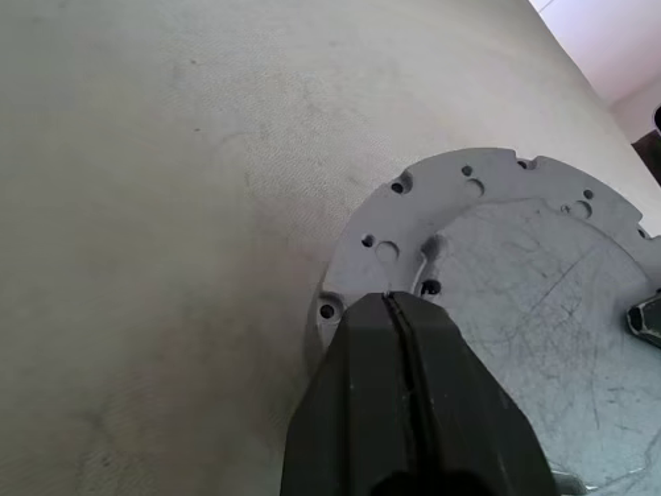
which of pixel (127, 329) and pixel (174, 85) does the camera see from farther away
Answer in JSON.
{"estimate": "pixel (174, 85)"}
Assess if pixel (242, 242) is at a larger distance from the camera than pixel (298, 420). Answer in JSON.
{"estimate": true}
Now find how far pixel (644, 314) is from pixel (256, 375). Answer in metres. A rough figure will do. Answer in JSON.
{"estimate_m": 0.09}
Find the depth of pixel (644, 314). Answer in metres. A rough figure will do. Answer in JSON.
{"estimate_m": 0.11}
